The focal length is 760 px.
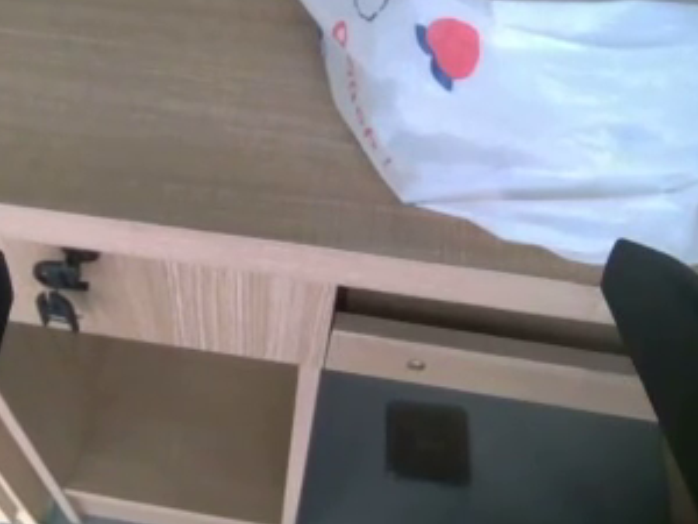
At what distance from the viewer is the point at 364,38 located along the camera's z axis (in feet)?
1.20

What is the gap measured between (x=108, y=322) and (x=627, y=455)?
857mm

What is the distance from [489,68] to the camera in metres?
0.33

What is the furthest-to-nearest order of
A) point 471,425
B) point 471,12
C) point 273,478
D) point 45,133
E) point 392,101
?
point 471,425
point 273,478
point 45,133
point 392,101
point 471,12

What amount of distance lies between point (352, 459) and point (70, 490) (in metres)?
0.38

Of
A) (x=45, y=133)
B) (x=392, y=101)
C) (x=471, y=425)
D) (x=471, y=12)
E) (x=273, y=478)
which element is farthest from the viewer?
(x=471, y=425)

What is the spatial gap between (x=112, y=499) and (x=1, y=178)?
0.60 m

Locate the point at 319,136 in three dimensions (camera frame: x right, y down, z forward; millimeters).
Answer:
(-17, -66, 415)

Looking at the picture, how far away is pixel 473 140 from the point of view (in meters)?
0.34

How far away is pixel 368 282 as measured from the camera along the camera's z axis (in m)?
0.39

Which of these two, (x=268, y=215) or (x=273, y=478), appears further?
(x=273, y=478)

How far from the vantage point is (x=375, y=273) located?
0.38 m

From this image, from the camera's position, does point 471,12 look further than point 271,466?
No

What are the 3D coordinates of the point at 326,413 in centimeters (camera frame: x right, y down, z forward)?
(-3.3, 21.7, 108.9)

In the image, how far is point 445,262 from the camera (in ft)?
1.22

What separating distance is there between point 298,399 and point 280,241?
0.767 ft

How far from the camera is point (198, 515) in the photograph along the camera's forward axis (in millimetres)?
878

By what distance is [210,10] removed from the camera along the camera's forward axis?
47.0 centimetres

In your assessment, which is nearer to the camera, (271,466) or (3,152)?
(3,152)

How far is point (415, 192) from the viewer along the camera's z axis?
369mm

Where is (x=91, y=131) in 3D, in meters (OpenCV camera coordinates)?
(-0.138, -0.070, 0.399)

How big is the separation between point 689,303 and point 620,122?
0.775ft

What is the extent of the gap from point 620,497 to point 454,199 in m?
0.84
